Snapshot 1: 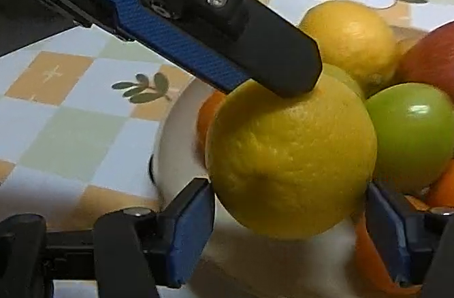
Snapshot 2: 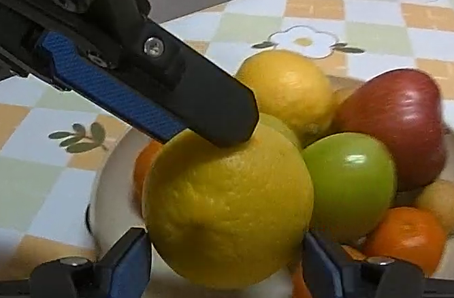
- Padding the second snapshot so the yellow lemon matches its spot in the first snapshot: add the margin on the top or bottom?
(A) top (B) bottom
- (B)
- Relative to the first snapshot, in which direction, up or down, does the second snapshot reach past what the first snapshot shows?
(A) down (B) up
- (B)
